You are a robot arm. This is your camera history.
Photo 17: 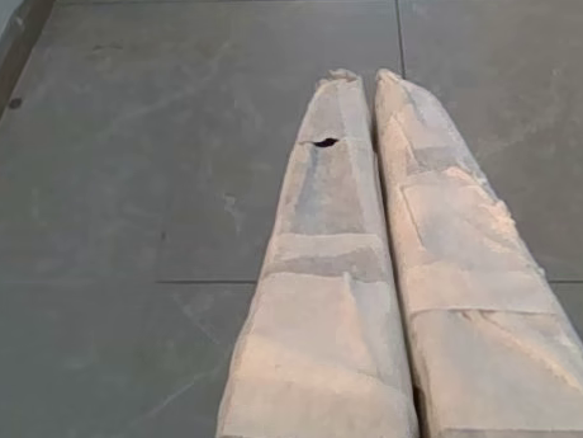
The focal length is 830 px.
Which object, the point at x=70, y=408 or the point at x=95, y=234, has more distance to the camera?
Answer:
point at x=95, y=234
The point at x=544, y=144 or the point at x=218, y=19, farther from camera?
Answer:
point at x=218, y=19
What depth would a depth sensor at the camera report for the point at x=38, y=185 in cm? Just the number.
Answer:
110.9
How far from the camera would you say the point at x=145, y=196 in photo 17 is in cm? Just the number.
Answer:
108.7
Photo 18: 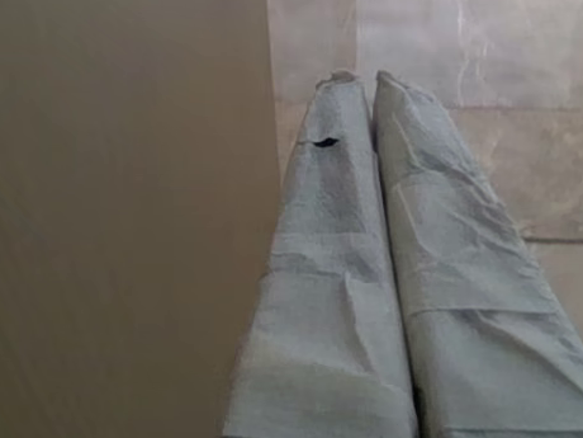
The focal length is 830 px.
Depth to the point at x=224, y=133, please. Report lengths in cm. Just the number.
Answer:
60.0
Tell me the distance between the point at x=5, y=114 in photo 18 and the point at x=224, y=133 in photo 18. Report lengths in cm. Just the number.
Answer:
37.8
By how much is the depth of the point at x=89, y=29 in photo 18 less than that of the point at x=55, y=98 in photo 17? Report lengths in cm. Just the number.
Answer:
94.7
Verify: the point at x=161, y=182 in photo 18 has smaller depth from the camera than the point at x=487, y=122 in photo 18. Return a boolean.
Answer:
True
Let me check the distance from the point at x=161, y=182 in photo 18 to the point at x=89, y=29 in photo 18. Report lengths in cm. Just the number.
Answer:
12.7
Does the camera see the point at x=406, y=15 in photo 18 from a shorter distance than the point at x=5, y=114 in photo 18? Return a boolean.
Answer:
False
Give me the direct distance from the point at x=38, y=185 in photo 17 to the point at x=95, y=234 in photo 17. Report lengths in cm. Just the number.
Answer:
13.0
